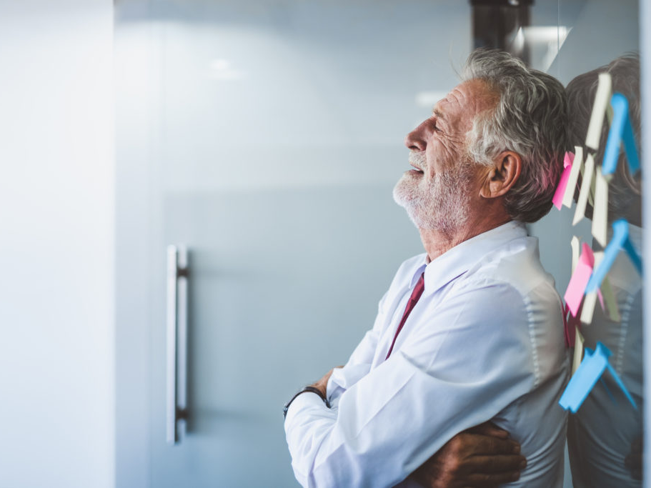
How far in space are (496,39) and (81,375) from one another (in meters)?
1.50

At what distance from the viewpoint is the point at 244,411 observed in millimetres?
1444

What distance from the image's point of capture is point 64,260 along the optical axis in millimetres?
1481

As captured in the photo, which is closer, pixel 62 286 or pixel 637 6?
pixel 637 6

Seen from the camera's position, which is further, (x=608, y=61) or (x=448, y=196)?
(x=448, y=196)

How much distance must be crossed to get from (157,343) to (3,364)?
1.59 ft

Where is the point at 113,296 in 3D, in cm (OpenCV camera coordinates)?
(-61, 15, 147)

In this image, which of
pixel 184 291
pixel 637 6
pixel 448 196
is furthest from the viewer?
pixel 184 291

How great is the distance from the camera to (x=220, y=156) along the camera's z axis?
1441 millimetres

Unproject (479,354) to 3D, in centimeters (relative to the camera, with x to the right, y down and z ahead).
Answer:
(23, 17, 78)

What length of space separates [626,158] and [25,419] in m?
1.66

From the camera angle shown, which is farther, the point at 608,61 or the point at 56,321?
the point at 56,321

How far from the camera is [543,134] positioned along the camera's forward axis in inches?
37.4

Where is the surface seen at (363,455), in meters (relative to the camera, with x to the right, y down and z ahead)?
(0.06, 0.32, 0.77)

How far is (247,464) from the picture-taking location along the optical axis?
1.45 meters

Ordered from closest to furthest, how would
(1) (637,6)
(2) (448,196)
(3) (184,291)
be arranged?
(1) (637,6)
(2) (448,196)
(3) (184,291)

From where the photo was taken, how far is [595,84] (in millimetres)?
773

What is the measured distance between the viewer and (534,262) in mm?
893

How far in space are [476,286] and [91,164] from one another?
1161 millimetres

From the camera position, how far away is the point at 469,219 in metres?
1.02

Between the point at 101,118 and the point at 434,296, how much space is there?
3.59ft

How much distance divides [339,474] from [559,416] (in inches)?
14.8

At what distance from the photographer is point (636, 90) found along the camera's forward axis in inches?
23.1
